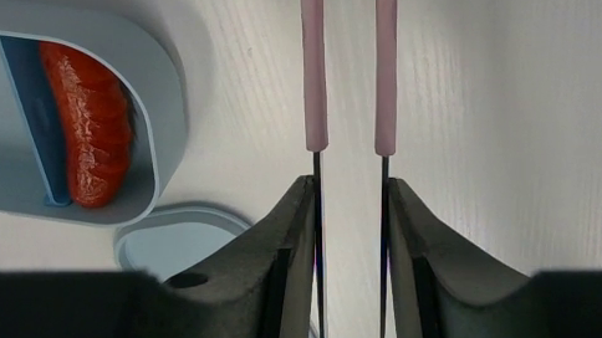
The lid located at [175, 236] lands on which side, left or right, if the image is flipped side-to-side? -> Right.
If the camera were level and pointing due north, would the lid located at [175, 236] be toward the west or east? -> West.
